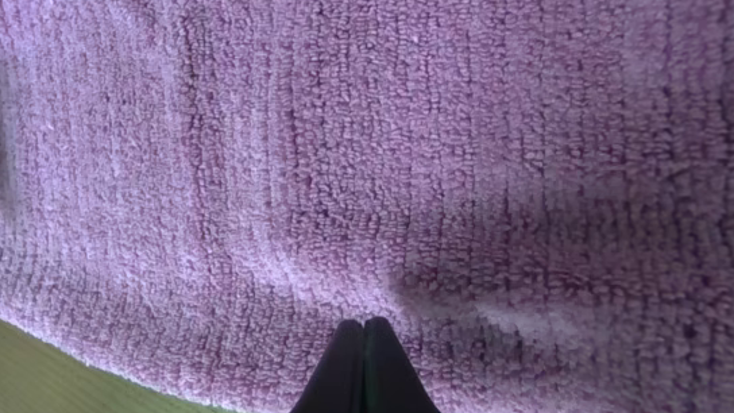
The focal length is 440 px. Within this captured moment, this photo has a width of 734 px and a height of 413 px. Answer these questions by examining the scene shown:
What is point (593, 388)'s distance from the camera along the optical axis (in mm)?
93

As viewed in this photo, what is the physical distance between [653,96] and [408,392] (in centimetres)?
6.9

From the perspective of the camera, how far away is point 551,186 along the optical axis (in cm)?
9.1

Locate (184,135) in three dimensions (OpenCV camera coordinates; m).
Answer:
(-0.055, -0.021, 0.129)

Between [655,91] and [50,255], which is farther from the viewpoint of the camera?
[50,255]

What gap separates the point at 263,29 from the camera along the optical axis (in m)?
0.114

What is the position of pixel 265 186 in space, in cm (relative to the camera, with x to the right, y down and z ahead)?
(-2.8, -0.5, 12.0)

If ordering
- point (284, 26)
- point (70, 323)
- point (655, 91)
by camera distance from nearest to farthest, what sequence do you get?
point (655, 91) → point (284, 26) → point (70, 323)

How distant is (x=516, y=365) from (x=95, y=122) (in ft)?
0.490

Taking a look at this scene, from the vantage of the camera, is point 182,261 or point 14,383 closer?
point 182,261

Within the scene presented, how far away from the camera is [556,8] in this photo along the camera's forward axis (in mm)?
86

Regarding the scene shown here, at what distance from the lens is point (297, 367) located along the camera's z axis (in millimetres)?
121

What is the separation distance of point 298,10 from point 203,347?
0.337 feet

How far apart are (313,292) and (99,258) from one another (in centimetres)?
8.8

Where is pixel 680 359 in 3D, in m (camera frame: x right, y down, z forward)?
(0.060, 0.029, 0.086)

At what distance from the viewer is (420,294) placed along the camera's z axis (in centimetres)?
10.5

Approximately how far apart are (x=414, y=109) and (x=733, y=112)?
0.059 meters

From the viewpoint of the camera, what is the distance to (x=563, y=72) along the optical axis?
0.284 ft

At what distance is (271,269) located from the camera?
123 mm

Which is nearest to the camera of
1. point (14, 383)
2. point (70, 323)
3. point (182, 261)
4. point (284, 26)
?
point (284, 26)

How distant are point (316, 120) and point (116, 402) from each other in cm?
15.0

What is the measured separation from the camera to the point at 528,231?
94 mm

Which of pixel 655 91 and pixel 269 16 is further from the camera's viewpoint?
pixel 269 16
